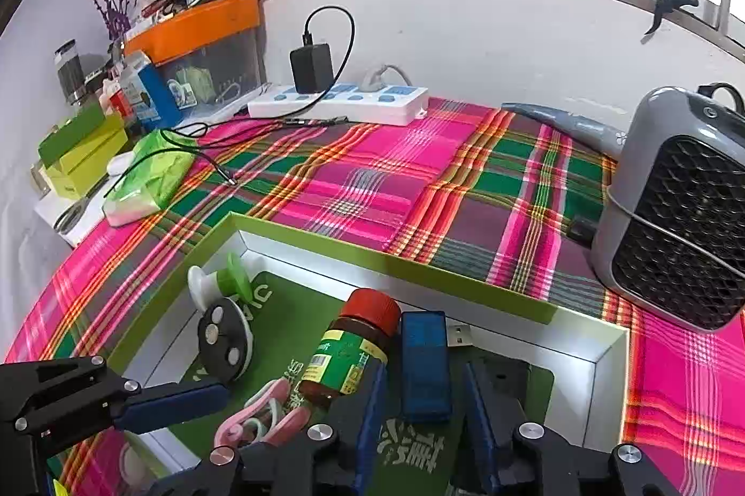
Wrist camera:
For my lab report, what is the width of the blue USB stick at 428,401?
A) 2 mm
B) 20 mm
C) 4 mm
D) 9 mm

B

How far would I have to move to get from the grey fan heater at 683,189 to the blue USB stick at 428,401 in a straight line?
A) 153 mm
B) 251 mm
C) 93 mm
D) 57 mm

A

